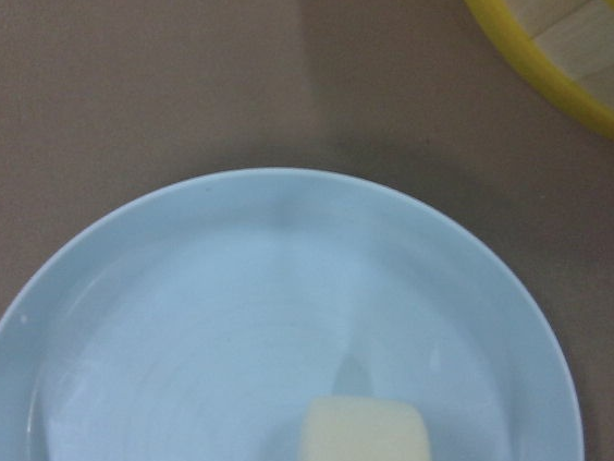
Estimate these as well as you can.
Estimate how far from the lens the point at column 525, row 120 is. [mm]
164 mm
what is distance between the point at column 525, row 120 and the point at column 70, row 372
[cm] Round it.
17 cm
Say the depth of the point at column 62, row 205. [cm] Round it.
16 cm
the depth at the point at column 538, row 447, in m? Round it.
0.16 m
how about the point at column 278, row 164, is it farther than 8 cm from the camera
Yes
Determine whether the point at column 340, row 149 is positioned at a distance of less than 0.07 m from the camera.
No
